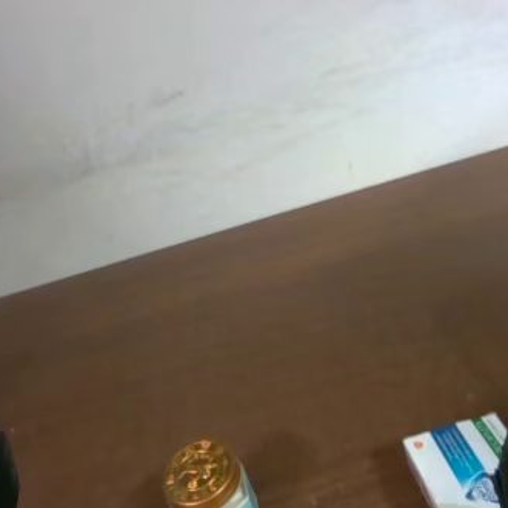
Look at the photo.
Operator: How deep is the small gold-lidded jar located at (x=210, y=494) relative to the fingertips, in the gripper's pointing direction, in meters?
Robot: 0.096
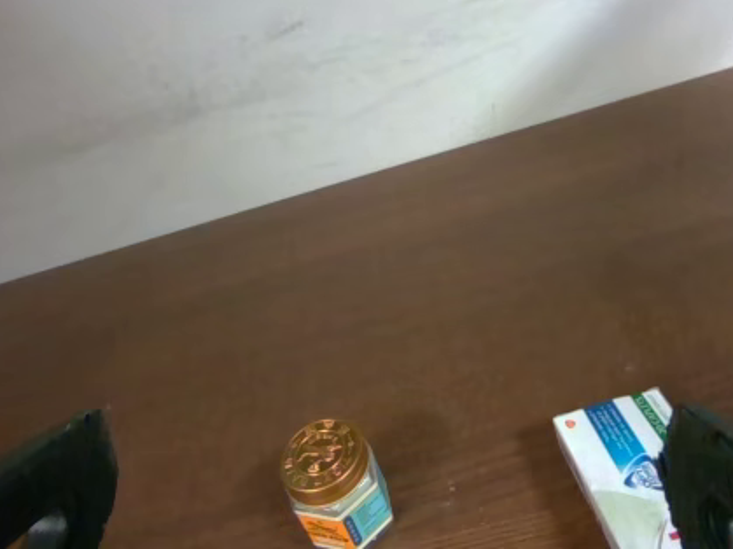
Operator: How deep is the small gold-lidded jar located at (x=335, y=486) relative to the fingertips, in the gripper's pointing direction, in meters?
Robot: 0.094
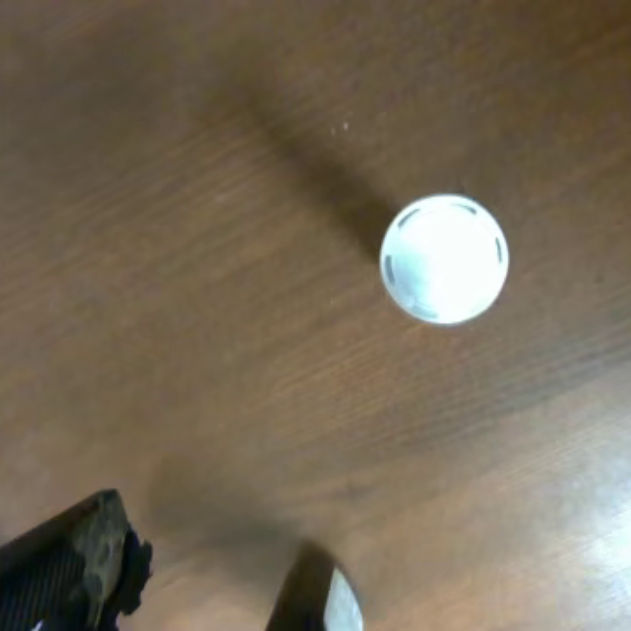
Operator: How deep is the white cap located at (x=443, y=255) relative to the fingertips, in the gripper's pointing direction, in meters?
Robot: 0.074
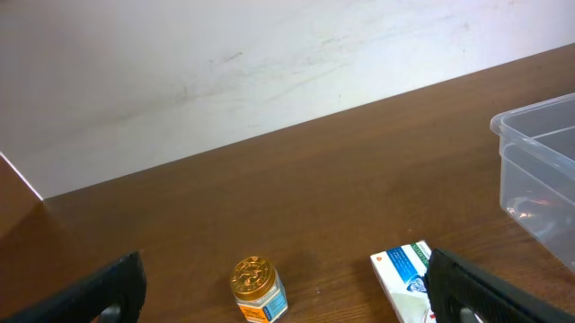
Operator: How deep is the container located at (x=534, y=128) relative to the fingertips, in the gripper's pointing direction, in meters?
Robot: 0.184
